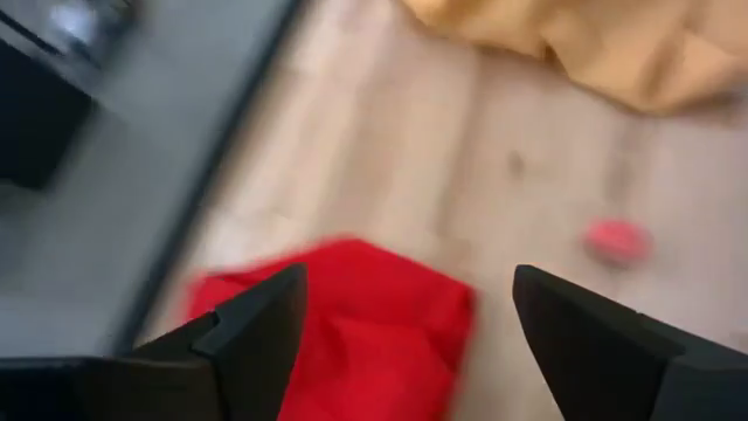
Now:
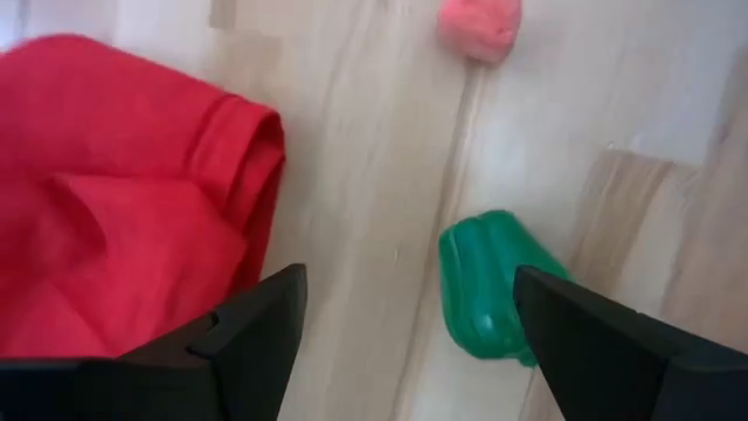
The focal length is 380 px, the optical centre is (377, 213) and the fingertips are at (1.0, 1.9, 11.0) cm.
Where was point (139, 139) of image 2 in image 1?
[384, 300]
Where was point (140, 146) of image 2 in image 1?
[384, 304]
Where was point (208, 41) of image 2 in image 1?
[429, 242]
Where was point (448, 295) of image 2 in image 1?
out of view
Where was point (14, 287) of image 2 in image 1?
[295, 390]
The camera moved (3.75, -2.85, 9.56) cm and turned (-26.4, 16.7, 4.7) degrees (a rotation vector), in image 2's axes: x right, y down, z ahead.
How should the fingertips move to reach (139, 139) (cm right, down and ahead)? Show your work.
Same point in image 1: (384, 300)
Lens distortion: small
With the camera's turn undone = (384, 300) rotated by (26.4, -16.7, -4.7) degrees = (268, 124)
Disparity in x = 268 - 139 = 129 px
Pixels from centre = 268 - 377 = -109 px
Depth = (focal length * move right - pixels from centre * move ahead) / disparity = (380 * 3.75 - (-109) * 9.56) / 129 = (1425 - (-1042.04)) / 129 = 2467.04 / 129 = 19.1 cm
Right of the camera: about -12.1 cm
Down from the camera: about -3.8 cm
Offset = (right, down, depth) - fingertips = (-12.1, -3.8, 19.1) - (1.0, 1.9, 11.0) = (-13.1, -5.7, 8.1) cm
Would the fingertips close on that exact spot? no
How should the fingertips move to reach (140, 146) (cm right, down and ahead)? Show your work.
Same point in image 1: (384, 304)
Lens distortion: small
With the camera's turn undone = (384, 304) rotated by (26.4, -16.7, -4.7) degrees = (269, 129)
Disparity in x = 269 - 140 = 129 px
Pixels from centre = 269 - 377 = -108 px
Depth = (focal length * move right - pixels from centre * move ahead) / disparity = (380 * 3.75 - (-108) * 9.56) / 129 = (1425 - (-1032.48)) / 129 = 2457.48 / 129 = 19.1 cm
Right of the camera: about -12.1 cm
Down from the camera: about -3.4 cm
Offset = (right, down, depth) - fingertips = (-12.1, -3.4, 19.1) - (1.0, 1.9, 11.0) = (-13.1, -5.3, 8.1) cm
Would the fingertips close on that exact spot? no
